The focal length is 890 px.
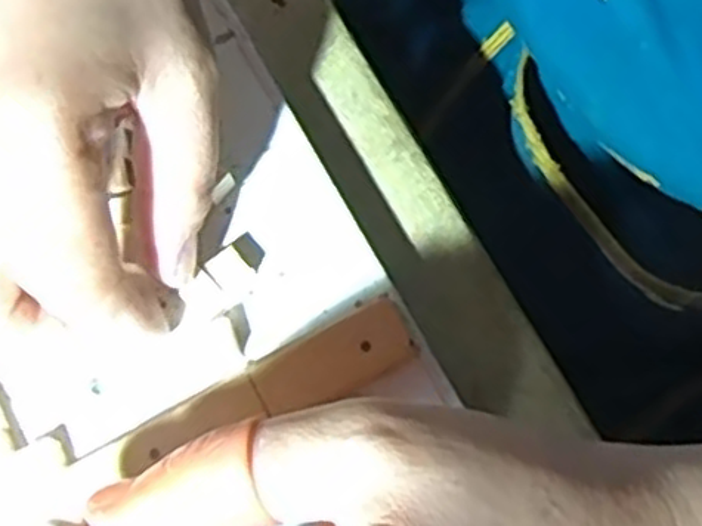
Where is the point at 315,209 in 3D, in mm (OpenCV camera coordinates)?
(-11, -17, 277)

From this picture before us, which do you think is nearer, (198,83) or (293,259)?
(198,83)

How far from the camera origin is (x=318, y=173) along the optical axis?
0.281 m

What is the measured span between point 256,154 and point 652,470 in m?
0.153

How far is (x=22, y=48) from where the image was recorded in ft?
0.623

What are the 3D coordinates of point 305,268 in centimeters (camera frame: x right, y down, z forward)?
(-1.4, 0.2, 27.1)

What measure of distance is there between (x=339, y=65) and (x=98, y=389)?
0.448ft

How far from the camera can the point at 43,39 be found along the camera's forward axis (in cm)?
19.1

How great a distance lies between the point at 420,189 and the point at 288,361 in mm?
78

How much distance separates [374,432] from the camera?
0.184 metres

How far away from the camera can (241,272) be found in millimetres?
272

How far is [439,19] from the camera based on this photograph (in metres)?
0.412

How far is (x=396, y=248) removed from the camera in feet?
0.946

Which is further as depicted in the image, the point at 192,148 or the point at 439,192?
the point at 439,192

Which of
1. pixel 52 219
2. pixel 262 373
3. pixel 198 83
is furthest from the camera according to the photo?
pixel 262 373

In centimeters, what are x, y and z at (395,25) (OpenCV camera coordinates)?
(2.2, -11.7, 43.8)

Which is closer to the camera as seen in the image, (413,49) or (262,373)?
(262,373)

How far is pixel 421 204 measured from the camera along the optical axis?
0.293 metres

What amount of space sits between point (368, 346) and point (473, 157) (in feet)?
0.577

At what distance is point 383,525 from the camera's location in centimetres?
17.4

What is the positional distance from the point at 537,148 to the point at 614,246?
0.047m

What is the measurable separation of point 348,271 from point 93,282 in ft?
0.270

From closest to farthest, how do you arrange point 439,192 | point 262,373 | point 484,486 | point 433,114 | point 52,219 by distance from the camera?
1. point 484,486
2. point 52,219
3. point 262,373
4. point 439,192
5. point 433,114
